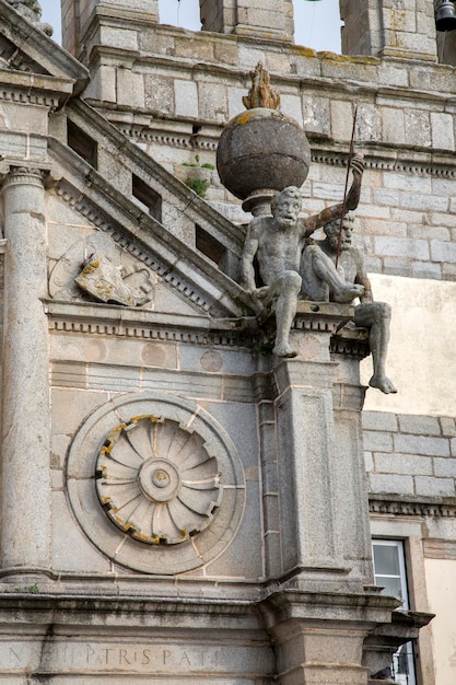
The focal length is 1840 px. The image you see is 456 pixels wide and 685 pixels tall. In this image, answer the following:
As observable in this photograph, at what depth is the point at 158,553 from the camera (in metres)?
14.1

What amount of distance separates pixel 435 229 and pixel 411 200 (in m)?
0.40

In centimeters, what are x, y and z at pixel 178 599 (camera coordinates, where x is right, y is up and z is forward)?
(-37, -190, 1366)

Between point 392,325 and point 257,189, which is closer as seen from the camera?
point 257,189

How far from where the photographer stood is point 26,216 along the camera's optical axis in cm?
1459

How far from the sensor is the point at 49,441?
45.9 ft

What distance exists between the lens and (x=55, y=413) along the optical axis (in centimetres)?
1420

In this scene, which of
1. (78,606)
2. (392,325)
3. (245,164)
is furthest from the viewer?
(392,325)

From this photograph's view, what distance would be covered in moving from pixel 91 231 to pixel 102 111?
3.86 meters

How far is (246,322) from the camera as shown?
1487 centimetres

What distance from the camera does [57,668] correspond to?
1329 centimetres

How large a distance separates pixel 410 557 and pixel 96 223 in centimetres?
523

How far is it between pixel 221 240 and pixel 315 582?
320 cm

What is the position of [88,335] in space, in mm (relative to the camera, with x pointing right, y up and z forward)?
(-1108, 56, 14562)

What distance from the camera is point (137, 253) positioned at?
1495 cm

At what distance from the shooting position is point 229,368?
1489 centimetres

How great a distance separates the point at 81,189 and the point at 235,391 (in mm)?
2058

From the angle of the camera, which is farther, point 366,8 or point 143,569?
point 366,8

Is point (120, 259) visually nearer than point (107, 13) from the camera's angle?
Yes

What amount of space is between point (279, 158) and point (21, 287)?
269cm

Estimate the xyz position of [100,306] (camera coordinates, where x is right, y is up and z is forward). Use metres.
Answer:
(-1.01, 0.28, 14.55)

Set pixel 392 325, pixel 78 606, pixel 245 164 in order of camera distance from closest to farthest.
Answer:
pixel 78 606, pixel 245 164, pixel 392 325

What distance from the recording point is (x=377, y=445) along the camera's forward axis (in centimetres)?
1833
